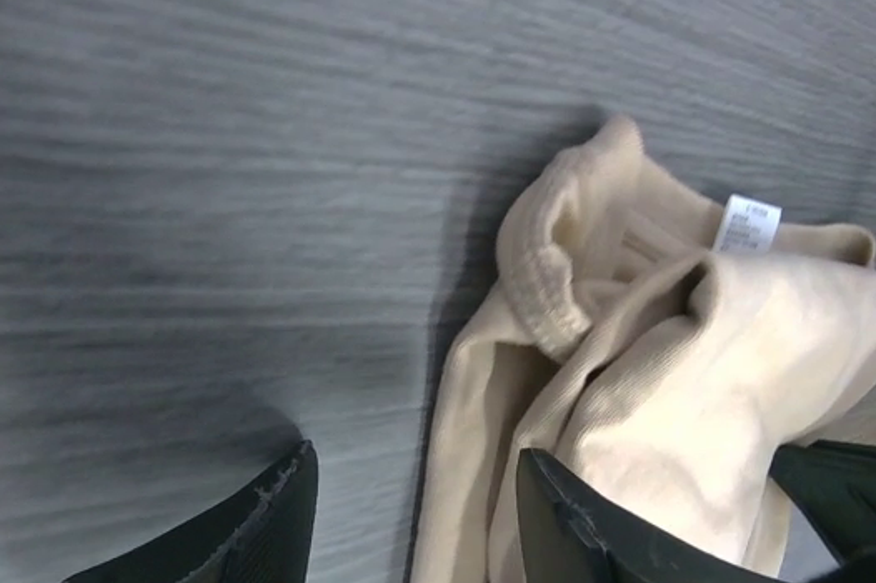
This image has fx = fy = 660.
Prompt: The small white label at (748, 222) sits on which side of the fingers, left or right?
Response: right

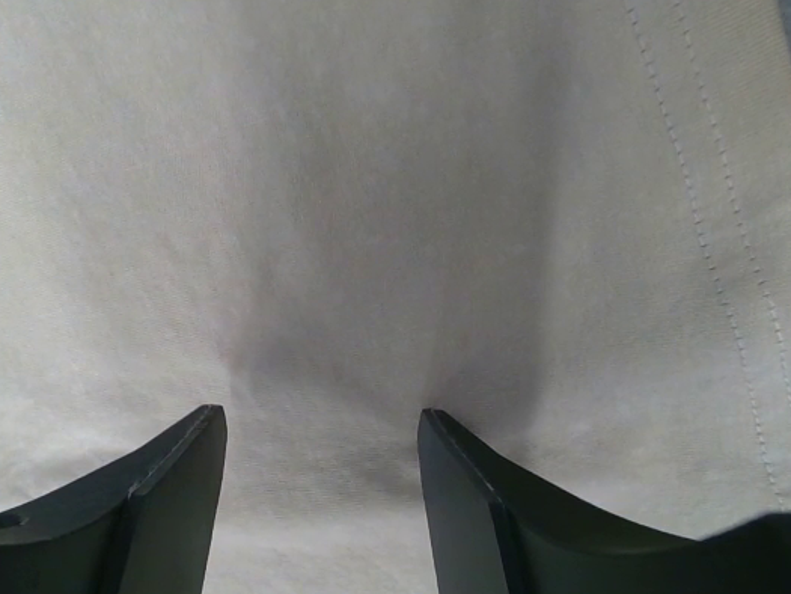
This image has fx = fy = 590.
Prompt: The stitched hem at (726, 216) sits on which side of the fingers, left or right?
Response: right

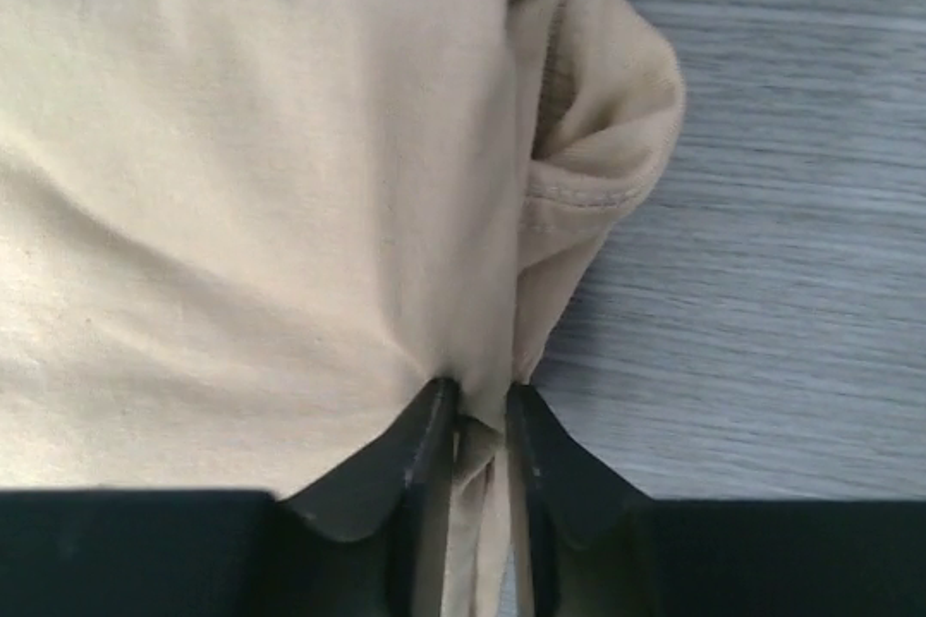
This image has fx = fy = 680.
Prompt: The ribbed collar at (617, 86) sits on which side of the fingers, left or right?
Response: right

